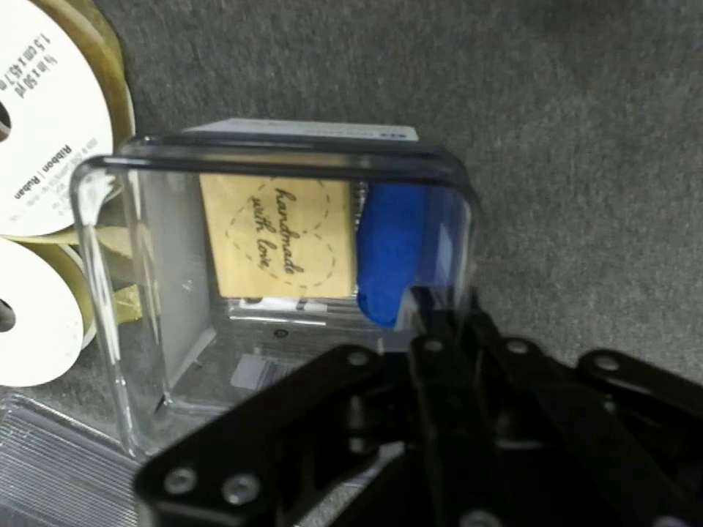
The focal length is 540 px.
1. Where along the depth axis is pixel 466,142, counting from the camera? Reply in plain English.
Looking through the camera, pixel 466,142 is about 22.1 cm away.
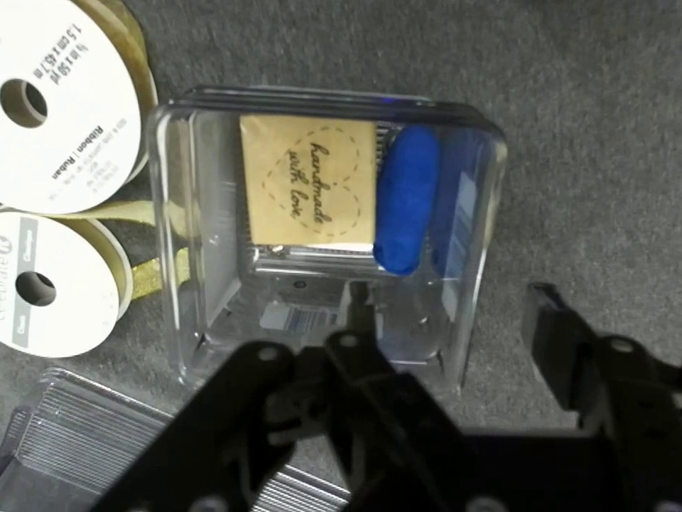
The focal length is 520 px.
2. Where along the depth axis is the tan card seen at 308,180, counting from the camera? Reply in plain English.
Looking through the camera, the tan card seen at 308,180 is about 20.0 cm away.
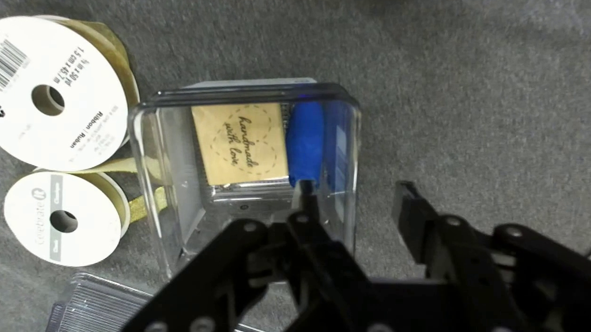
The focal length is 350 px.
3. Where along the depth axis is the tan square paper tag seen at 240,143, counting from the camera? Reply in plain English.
Looking through the camera, the tan square paper tag seen at 240,143 is about 20.3 cm away.
